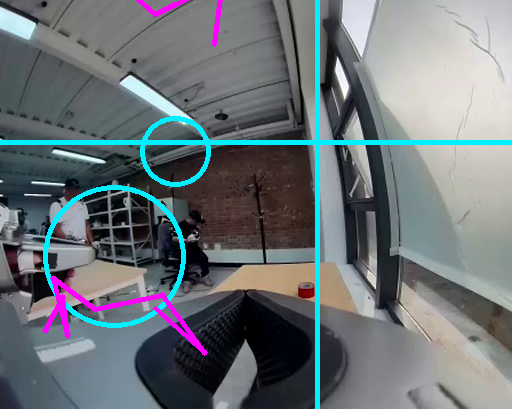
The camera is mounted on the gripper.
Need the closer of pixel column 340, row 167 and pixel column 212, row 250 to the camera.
pixel column 340, row 167
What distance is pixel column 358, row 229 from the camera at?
1.74m
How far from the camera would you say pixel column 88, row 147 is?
2.62m
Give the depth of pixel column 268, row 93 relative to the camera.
2.41m
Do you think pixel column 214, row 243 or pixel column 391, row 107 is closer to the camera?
pixel column 391, row 107
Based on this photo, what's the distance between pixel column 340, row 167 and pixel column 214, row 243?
2.74m
